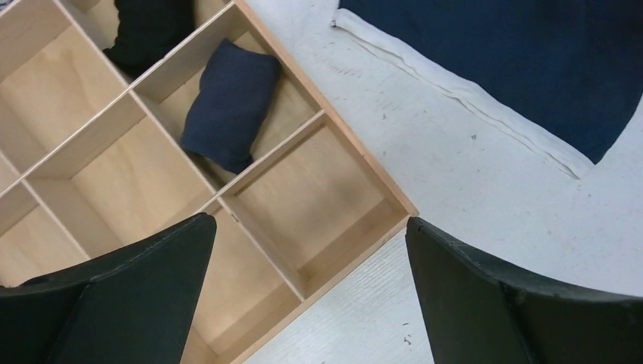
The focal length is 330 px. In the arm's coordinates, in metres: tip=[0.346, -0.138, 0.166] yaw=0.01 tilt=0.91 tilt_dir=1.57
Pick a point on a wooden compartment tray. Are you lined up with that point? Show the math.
Wooden compartment tray: at (379, 182)
Where the gripper would land, going straight down: (314, 208)
Gap right in the picture ≈ 0.055 m
Gap up in the picture ≈ 0.023 m
Picture right, in the arm's axes = (cos(yaw), sin(yaw)) = (cos(0.01), sin(0.01)) = (1.000, 0.010)
Picture up, in the arm's axes = (-sin(yaw), cos(yaw)) = (-0.010, 1.000)
Move = gap right · picture right + gap up · picture up = 0.055 · (1.000, 0.010) + 0.023 · (-0.010, 1.000) = (0.055, 0.024) m
Target = tip + move = (0.346, -0.138) + (0.055, 0.024) = (0.401, -0.114) m
Length of the move = √(0.055² + 0.024²) = 0.060 m
Lined up (within 0.02 m)? 0.060 ≥ 0.02, so no
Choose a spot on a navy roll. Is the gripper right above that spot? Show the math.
Navy roll: at (227, 102)
Where the gripper would land, going straight down: (314, 208)
Gap right in the picture ≈ -0.067 m
Gap up in the picture ≈ 0.085 m
Picture right, in the arm's axes = (cos(yaw), sin(yaw)) = (cos(0.01), sin(0.01)) = (1.000, 0.010)
Picture up, in the arm's axes = (-sin(yaw), cos(yaw)) = (-0.010, 1.000)
Move = gap right · picture right + gap up · picture up = -0.067 · (1.000, 0.010) + 0.085 · (-0.010, 1.000) = (-0.068, 0.084) m
Target = tip + move = (0.346, -0.138) + (-0.068, 0.084) = (0.278, -0.054) m
Length of the move = √((-0.068)² + 0.084²) = 0.108 m
Lined up (within 0.02 m)? 0.108 ≥ 0.02, so no
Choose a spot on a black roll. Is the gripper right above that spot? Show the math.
Black roll: at (148, 26)
Where the gripper would land, going straight down: (314, 208)
Gap right in the picture ≈ -0.139 m
Gap up in the picture ≈ 0.152 m
Picture right, in the arm's axes = (cos(yaw), sin(yaw)) = (cos(0.01), sin(0.01)) = (1.000, 0.010)
Picture up, in the arm's axes = (-sin(yaw), cos(yaw)) = (-0.010, 1.000)
Move = gap right · picture right + gap up · picture up = -0.139 · (1.000, 0.010) + 0.152 · (-0.010, 1.000) = (-0.141, 0.151) m
Target = tip + move = (0.346, -0.138) + (-0.141, 0.151) = (0.205, 0.013) m
Length of the move = √((-0.141)² + 0.151²) = 0.207 m
Lined up (within 0.02 m)? 0.207 ≥ 0.02, so no
